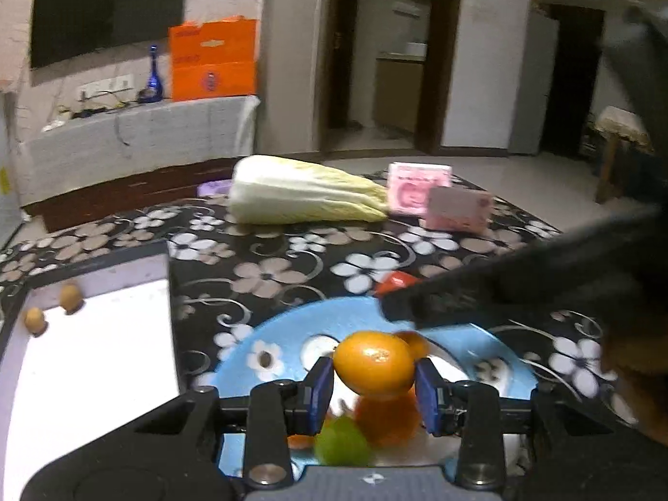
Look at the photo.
<question>A robot computes the horizontal offset from the pale napa cabbage to the orange fruit @ x=374, y=363 in image pixels, with x increasing rightward. Is that offset positive or negative? Format: JSON</question>
<answer>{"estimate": "positive"}</answer>
<question>Pulled directly away from the camera, would the orange fruit @ x=374, y=363 lead the way ahead of the pale napa cabbage? Format: JSON</question>
<answer>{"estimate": "no"}</answer>
<question>Which way could the orange fruit @ x=374, y=363 slide in the image and risk hitting the pale napa cabbage, right or left? Format: JSON</question>
<answer>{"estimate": "left"}</answer>
